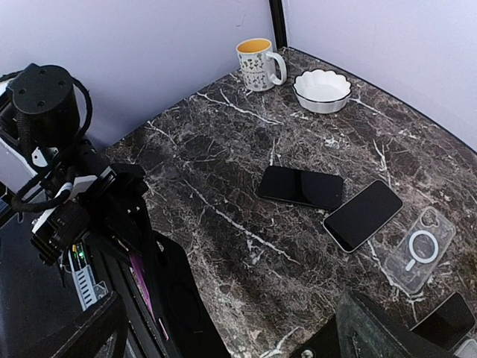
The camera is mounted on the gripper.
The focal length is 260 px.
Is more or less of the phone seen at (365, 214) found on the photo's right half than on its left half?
More.

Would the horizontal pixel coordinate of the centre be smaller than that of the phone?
Yes.

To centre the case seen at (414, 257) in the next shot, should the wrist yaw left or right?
Right.

